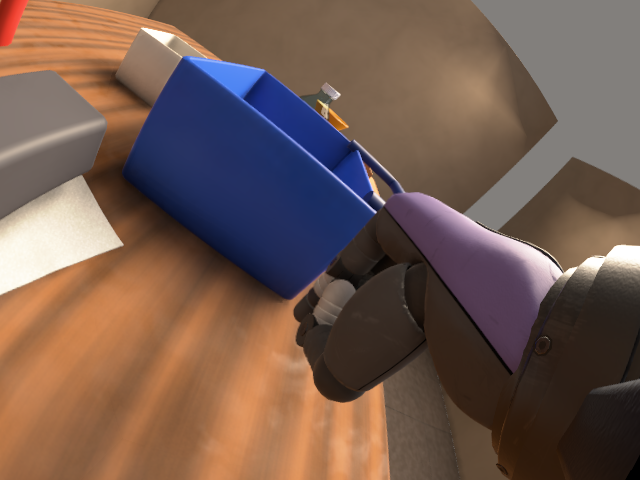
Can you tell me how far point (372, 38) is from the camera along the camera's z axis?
1.955 m

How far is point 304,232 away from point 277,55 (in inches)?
94.10

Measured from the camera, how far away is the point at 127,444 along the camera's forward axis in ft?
0.348

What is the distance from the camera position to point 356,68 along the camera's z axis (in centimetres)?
209.1

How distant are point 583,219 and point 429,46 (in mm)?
1989

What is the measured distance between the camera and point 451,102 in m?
2.145

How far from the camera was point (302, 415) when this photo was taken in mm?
206

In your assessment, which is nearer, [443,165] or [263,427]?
[263,427]

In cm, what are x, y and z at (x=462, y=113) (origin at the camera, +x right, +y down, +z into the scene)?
(123.7, -109.8, 217.8)

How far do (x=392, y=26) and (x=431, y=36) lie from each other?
0.336 meters

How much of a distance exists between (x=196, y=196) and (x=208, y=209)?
0.052 feet

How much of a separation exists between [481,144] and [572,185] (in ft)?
3.574

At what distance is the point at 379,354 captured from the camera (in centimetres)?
8.2

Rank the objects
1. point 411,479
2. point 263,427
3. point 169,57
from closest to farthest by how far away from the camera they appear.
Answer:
point 263,427 → point 169,57 → point 411,479

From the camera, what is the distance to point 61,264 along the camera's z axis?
0.459ft

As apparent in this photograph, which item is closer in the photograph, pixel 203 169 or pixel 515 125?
pixel 203 169

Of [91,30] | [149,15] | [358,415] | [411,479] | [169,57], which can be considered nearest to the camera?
[358,415]

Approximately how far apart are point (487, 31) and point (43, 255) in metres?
2.938

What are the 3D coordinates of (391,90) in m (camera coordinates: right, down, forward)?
(0.589, -1.232, 2.155)

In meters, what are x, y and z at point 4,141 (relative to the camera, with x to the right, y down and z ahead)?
(-0.160, -0.050, 0.080)

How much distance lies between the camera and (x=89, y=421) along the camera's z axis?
0.325 feet

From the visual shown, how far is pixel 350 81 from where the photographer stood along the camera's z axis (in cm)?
214.8

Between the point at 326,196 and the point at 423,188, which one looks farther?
the point at 423,188
